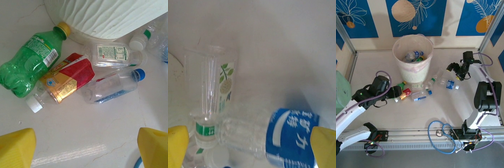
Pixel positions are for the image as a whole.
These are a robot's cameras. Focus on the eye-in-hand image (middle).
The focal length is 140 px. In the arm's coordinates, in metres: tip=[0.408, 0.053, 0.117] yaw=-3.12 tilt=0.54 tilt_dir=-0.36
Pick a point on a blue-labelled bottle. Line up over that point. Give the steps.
Blue-labelled bottle: pixel (290, 136)
Where the gripper would land: (288, 90)
Offset right in the picture ≈ 0.017 m
Offset up in the picture ≈ -0.027 m
Picture right, in the arm's axes = (cos(yaw), sin(yaw)) = (cos(-3.12), sin(-3.12)) = (-1.000, -0.022)
Picture up, in the arm's axes = (-sin(yaw), cos(yaw)) = (0.022, -1.000)
Move = offset right * picture right + offset up * picture up = 0.017 * (-1.000, -0.022) + (-0.027) * (0.022, -1.000) = (-0.018, 0.027) m
Target = tip + move = (0.408, 0.053) + (-0.018, 0.027) = (0.390, 0.080) m
Length of the move = sqrt((-0.018)^2 + 0.027^2) = 0.032 m
Lined up before the move (within 0.02 m)? 0.032 >= 0.02, so no
